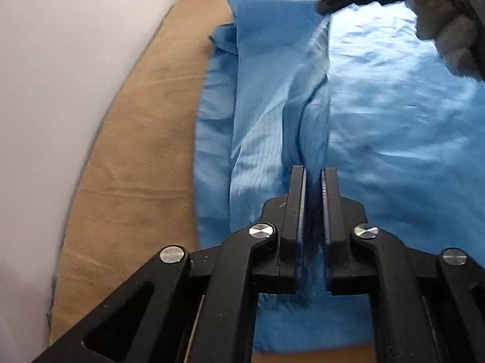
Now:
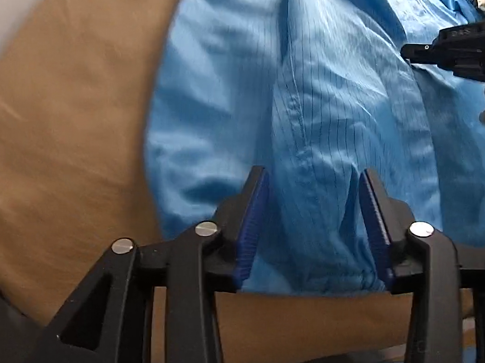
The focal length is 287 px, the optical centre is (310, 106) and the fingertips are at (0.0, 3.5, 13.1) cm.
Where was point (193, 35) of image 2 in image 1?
[214, 165]
